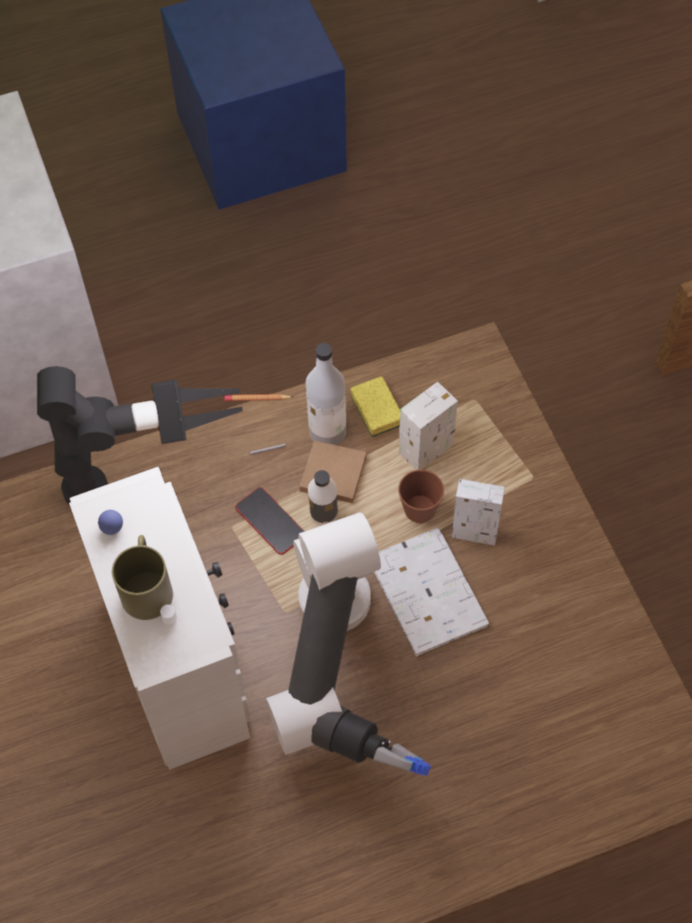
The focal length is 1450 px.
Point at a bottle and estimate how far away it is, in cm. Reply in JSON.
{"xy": [326, 399], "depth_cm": 280.8}
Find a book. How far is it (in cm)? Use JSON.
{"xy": [429, 592], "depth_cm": 279.1}
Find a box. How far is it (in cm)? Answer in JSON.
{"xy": [478, 512], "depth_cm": 274.9}
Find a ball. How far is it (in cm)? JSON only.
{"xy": [110, 522], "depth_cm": 239.3}
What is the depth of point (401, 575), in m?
2.81
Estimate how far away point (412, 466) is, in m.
2.94
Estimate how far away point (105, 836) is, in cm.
258.1
